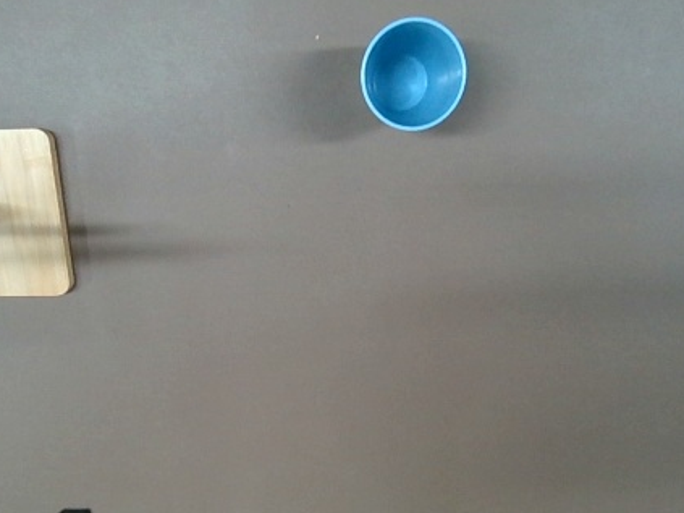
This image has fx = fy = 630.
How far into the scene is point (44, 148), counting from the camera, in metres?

0.580 metres.

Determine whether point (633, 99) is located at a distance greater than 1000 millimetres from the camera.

No.

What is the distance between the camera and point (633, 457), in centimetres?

66.0 centimetres.

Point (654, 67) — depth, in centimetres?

58.1 centimetres.

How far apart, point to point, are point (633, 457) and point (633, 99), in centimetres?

36.5 centimetres.

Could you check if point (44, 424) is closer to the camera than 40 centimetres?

No.

